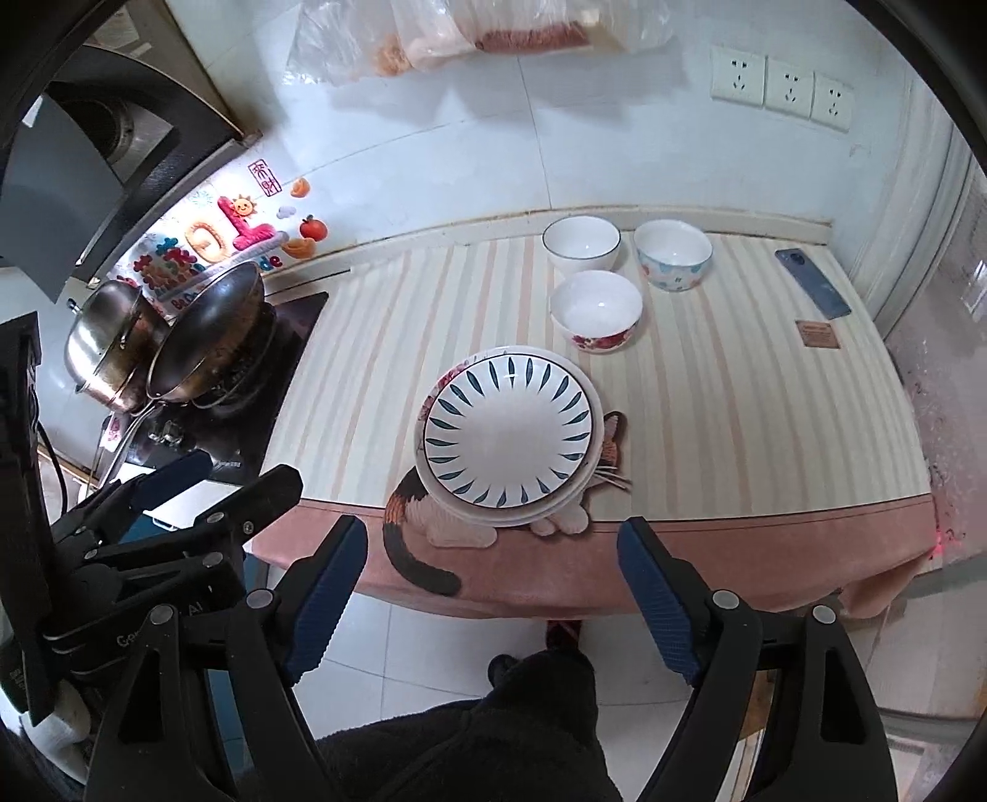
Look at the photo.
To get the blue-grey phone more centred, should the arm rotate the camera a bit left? no
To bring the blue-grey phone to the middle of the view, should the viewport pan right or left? right
